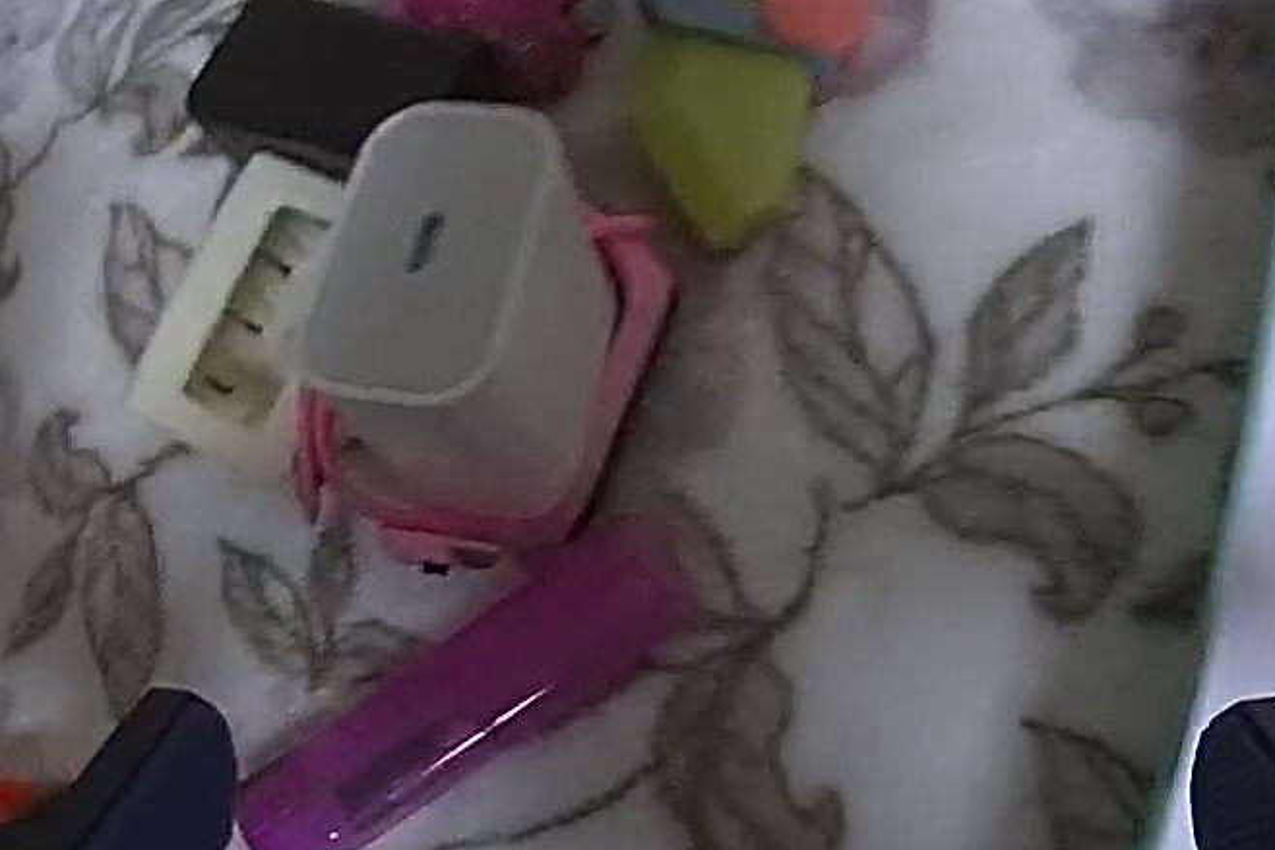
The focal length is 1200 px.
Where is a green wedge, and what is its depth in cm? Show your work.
Location: (721, 142)
Edges: (632, 129), (802, 160)
Apparent size = sqrt((802 - 632)**2 + (160 - 129)**2) = 173 px
Actual size ~ 2.9 cm
Depth = focal length * actual size / apparent size = 1200 * 2.9 / 173 = 20.1 cm
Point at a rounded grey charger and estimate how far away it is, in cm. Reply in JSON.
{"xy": [442, 289], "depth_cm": 13.9}
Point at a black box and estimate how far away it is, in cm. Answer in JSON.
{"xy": [312, 74], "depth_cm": 18.8}
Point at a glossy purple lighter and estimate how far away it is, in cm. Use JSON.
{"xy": [460, 727], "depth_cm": 16.5}
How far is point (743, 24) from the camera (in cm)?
19.6
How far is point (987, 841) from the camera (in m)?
0.150
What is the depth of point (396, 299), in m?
0.139
